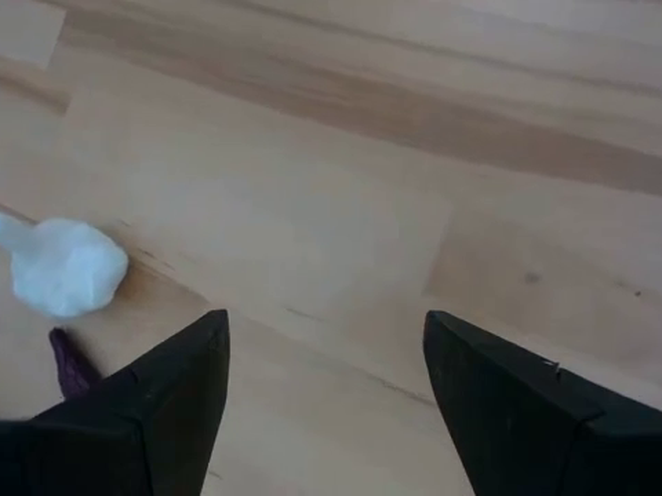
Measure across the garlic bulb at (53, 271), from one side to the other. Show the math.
Real span ≈ 5.2 cm
Edge pixels: (51, 315), (57, 218)
Apparent span = sqrt((57 - 51)^2 + (315 - 218)^2) = 97 px
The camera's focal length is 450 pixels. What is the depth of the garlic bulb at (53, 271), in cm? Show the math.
Distance = focal length * real span / apparent span = 450 * 5.2 / 97 = 24.1 cm
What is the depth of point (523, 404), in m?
0.069
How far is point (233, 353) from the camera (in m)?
0.243
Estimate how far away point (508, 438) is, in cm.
7.4
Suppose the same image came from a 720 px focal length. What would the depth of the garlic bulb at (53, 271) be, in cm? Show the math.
Distance = focal length * real span / apparent span = 720 * 5.2 / 97 = 38.6 cm
